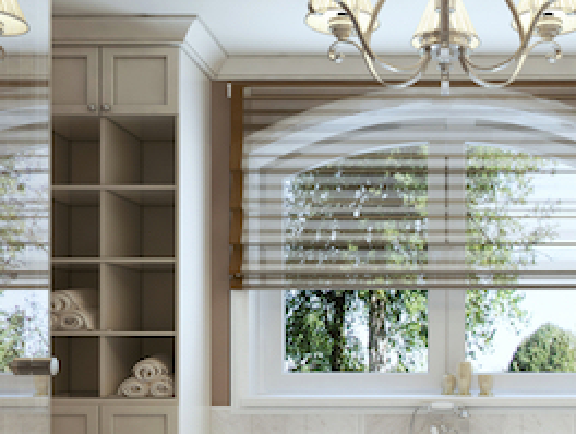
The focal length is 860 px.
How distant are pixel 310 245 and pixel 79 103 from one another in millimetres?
1113

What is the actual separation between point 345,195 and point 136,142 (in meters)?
0.98

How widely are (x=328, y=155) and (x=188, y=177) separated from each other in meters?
0.65

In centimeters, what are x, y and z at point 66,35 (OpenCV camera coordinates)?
(-87, -72, 390)

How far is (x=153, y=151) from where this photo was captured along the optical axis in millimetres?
4226

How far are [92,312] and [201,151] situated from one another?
2.79 feet

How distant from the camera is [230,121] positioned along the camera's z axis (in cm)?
418

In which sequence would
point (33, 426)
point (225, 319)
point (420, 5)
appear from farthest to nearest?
point (225, 319) → point (420, 5) → point (33, 426)

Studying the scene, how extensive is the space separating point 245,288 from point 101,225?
67cm

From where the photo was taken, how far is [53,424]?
3.73 m

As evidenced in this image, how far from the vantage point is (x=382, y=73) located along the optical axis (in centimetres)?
408

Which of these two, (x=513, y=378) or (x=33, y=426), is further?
(x=513, y=378)

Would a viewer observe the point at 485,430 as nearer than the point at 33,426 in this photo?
No

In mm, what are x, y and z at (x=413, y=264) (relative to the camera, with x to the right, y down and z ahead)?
(572, 216, 3914)

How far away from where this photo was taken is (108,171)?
3858mm

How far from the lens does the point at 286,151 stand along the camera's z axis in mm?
4115

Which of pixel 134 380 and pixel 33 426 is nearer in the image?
pixel 33 426

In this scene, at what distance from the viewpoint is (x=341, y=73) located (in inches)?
160

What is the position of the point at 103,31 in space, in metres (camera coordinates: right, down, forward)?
(-0.72, -0.73, 3.83)

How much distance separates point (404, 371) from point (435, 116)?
119cm

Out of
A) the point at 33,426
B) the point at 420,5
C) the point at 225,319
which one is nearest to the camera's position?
the point at 33,426

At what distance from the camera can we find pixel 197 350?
3870mm

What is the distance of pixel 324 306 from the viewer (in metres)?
4.10
